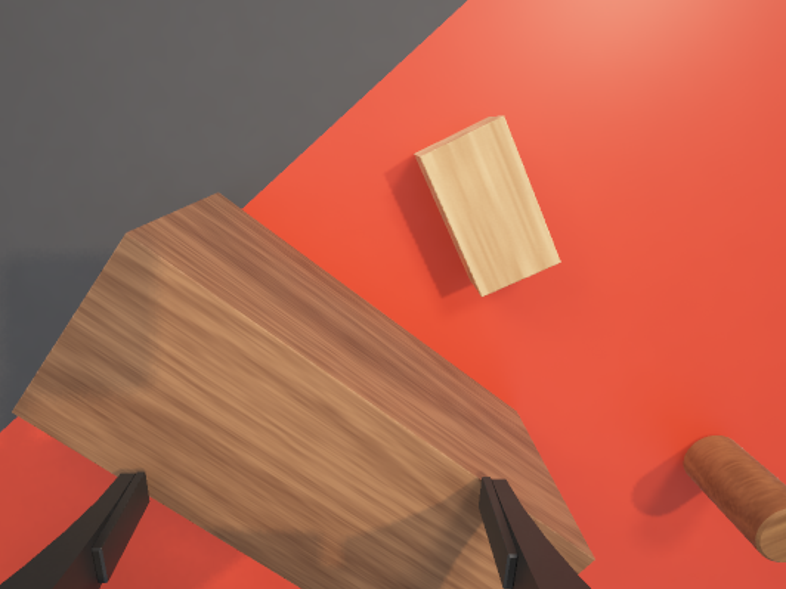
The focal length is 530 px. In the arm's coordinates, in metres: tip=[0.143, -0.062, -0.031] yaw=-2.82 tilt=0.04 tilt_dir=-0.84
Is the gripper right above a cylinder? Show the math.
Cylinder: at (755, 499)
Going straight down, the gripper lands at: (314, 485)
Gap right in the picture ≈ 0.158 m
Gap up in the picture ≈ -0.036 m
Picture right, in the arm's axes = (cos(yaw), sin(yaw)) = (cos(-2.82), sin(-2.82)) = (-0.949, -0.316)
Picture up, in the arm's axes = (-sin(yaw), cos(yaw)) = (0.316, -0.949)
Move = gap right · picture right + gap up · picture up = 0.158 · (-0.949, -0.316) + (-0.036) · (0.316, -0.949) = (-0.161, -0.016) m
Target = tip + move = (0.143, -0.062) + (-0.161, -0.016) = (-0.018, -0.078) m
Distance to move = √((-0.161)² + (-0.016)²) = 0.162 m
Lined up (within 0.02 m)? 0.162 ≥ 0.02, so no
